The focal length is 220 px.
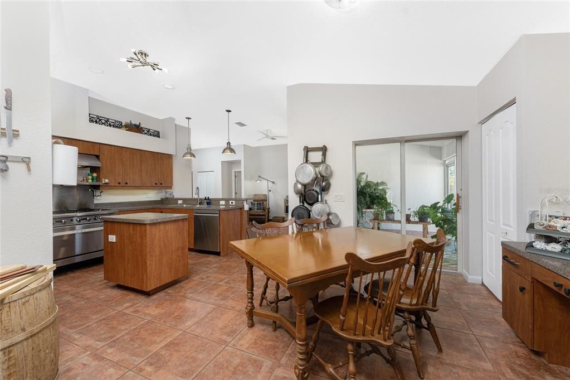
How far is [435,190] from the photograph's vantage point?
3.30 m

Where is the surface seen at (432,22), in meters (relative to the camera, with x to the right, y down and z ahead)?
(1.30, -1.48, 1.96)

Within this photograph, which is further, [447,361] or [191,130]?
[191,130]

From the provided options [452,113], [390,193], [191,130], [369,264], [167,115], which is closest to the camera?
[369,264]

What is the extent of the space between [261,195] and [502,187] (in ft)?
21.1

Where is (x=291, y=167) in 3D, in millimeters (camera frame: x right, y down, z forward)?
(110, -376, 3651)

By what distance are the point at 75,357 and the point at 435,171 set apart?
4.36 metres

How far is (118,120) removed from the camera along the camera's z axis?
15.7ft

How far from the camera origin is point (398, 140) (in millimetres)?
3332

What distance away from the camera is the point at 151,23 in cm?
238

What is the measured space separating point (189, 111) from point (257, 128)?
6.41 feet

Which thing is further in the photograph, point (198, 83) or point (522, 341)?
point (198, 83)

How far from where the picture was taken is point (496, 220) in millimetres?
2481

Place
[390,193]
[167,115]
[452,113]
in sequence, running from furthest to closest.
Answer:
1. [167,115]
2. [390,193]
3. [452,113]

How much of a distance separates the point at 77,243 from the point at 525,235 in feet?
18.1

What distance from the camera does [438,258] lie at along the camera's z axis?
59.2 inches

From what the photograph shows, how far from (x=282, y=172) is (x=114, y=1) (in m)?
6.62

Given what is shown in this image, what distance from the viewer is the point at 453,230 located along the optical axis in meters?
3.22

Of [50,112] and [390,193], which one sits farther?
[390,193]

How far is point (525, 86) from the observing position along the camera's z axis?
6.38 ft

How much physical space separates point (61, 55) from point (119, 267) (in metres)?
3.00

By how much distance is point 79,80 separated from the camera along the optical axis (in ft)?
12.2

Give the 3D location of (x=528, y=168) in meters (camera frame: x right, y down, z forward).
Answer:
(2.13, -0.19, 1.94)
